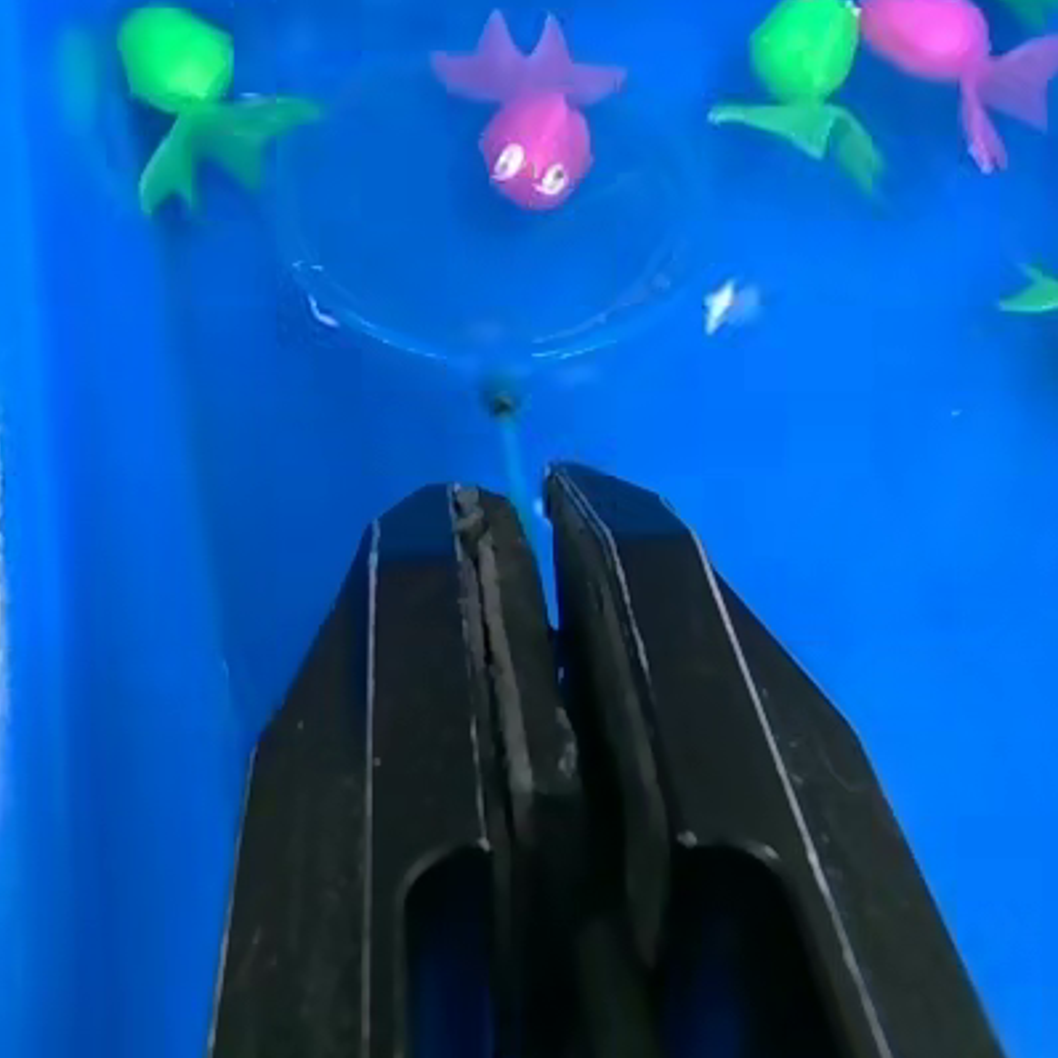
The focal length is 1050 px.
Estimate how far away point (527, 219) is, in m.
0.172
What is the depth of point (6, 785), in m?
0.079
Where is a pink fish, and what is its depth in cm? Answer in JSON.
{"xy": [929, 33], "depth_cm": 18.0}
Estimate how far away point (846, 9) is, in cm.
17.8
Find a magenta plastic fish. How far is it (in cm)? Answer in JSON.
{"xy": [538, 155], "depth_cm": 16.4}
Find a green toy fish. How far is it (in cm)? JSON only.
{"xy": [804, 46], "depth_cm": 17.5}
